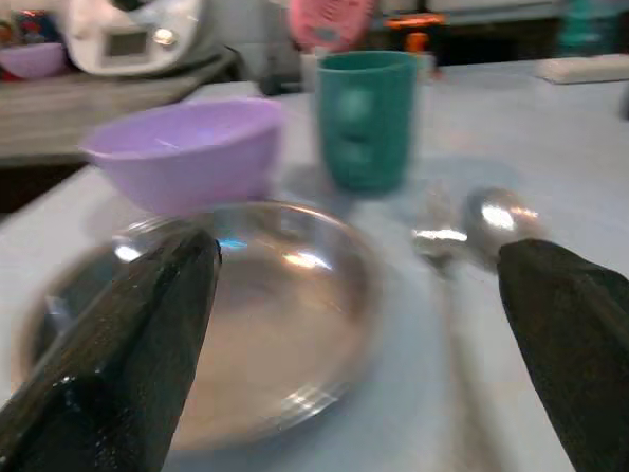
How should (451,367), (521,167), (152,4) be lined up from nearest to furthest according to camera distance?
1. (451,367)
2. (521,167)
3. (152,4)

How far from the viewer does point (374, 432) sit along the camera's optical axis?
0.550ft

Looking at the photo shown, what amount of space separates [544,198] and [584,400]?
272mm

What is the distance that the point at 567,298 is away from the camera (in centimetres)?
7.3

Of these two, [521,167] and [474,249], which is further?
[521,167]

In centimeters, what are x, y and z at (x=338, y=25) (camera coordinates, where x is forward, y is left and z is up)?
(65.8, -3.8, 32.7)

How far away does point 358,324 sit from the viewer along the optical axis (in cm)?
20.2

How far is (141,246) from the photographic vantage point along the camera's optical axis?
0.238m

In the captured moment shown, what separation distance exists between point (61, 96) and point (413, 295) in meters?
0.810

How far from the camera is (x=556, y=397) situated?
0.256 feet

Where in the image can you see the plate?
[251, 303]

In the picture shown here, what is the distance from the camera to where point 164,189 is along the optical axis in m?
0.263

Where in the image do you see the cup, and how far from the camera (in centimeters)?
(365, 118), 28.5 centimeters

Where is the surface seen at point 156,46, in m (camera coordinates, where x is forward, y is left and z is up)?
(0.813, 0.303, 0.365)

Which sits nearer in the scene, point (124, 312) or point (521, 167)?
point (124, 312)

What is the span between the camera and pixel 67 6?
85.7cm

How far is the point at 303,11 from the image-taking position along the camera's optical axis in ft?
2.105

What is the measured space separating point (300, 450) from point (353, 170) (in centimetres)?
20.6

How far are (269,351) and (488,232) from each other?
148mm
